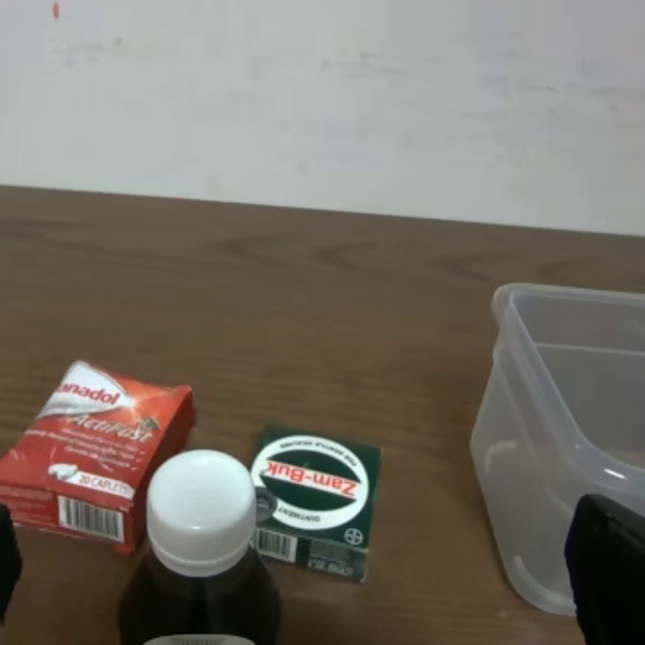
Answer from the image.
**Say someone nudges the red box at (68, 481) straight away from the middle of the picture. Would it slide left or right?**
left

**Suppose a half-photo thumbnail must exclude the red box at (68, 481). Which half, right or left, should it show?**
right

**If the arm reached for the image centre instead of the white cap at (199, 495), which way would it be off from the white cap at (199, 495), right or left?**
right

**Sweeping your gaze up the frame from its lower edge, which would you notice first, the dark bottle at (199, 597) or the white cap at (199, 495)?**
the dark bottle

